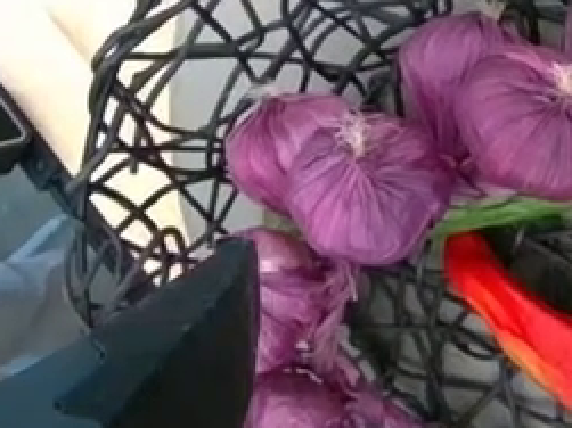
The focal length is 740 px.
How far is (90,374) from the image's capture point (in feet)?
0.23

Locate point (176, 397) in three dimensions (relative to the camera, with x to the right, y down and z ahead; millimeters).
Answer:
(-10, 18, 76)

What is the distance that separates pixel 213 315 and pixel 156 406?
1.5 cm

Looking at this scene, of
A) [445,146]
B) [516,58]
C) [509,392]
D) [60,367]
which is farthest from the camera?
[509,392]

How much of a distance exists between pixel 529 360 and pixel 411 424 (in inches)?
2.35

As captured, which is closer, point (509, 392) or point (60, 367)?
point (60, 367)

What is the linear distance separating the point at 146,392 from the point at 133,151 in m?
0.23

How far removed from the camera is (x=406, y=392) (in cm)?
34.9

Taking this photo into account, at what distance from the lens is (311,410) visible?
0.872 feet

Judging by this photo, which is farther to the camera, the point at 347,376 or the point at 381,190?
the point at 347,376

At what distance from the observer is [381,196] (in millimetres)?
215

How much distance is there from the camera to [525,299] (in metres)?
0.28

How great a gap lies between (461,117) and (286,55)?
0.347 feet

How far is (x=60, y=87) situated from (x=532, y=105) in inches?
12.03

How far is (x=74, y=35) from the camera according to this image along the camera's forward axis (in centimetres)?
41.4

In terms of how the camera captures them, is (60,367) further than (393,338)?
No

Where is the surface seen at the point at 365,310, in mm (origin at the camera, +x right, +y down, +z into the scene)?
(38, 45, 348)

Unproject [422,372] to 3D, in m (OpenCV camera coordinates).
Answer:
(0.064, 0.073, 0.344)

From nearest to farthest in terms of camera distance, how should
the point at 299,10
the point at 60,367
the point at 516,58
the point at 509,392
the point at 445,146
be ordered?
the point at 60,367
the point at 516,58
the point at 445,146
the point at 299,10
the point at 509,392

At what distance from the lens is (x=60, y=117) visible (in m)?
0.43

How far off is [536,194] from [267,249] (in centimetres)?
9.0

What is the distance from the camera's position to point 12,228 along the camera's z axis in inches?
65.47

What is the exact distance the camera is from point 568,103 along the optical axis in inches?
7.59
